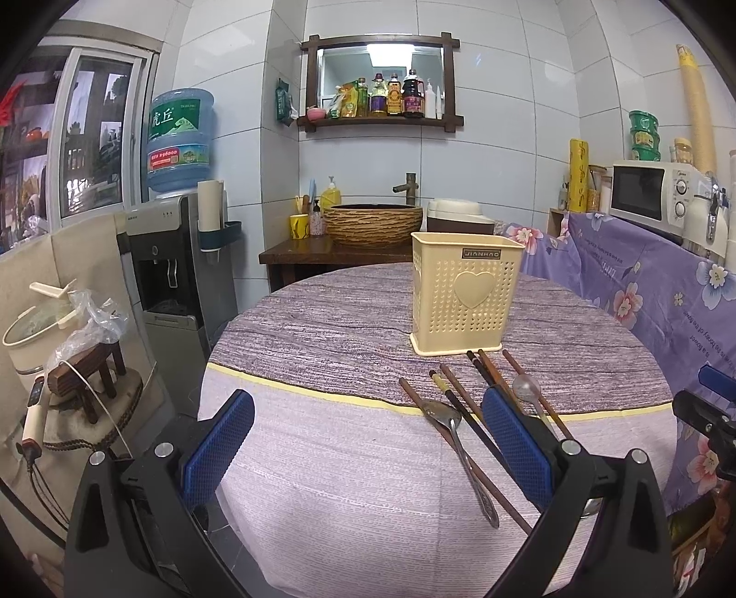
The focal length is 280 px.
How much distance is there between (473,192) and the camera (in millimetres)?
1211

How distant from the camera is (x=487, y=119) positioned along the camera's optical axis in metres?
1.045

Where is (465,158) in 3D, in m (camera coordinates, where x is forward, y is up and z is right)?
(1.146, 0.715, 0.461)

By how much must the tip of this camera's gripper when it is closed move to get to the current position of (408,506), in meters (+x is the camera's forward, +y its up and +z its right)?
(0.047, -0.118, 0.031)

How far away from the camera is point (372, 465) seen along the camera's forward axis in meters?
0.217

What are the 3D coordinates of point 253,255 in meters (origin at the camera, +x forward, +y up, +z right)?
(1.031, 0.210, -0.451)

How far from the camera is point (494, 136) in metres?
1.078

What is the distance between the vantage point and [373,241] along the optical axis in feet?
3.115

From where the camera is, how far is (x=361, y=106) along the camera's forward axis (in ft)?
3.379

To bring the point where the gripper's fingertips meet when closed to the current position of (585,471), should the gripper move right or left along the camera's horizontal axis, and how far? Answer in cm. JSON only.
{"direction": "right", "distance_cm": 5.9}

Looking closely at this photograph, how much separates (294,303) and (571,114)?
64.58 inches

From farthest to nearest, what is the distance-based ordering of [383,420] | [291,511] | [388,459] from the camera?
[383,420] → [388,459] → [291,511]

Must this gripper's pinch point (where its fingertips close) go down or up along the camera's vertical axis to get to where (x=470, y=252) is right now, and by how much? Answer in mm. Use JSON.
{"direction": "up", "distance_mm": 101}

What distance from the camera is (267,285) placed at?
1078 mm

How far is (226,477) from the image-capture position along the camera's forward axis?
19.2 cm

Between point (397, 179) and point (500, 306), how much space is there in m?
1.071

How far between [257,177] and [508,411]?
107.4 cm

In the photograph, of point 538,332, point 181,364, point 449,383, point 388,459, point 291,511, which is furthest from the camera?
point 181,364

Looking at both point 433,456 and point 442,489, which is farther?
point 433,456

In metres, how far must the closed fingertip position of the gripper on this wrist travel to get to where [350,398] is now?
0.179

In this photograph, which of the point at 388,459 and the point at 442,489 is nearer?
the point at 442,489

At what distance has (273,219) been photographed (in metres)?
1.056

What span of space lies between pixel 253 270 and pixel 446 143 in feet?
3.416

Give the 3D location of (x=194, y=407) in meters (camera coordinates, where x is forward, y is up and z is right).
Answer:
(1.029, -0.440, -0.777)

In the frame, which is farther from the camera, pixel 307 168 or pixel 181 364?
pixel 307 168

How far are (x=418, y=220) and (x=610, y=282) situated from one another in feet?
2.465

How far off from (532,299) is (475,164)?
0.915 metres
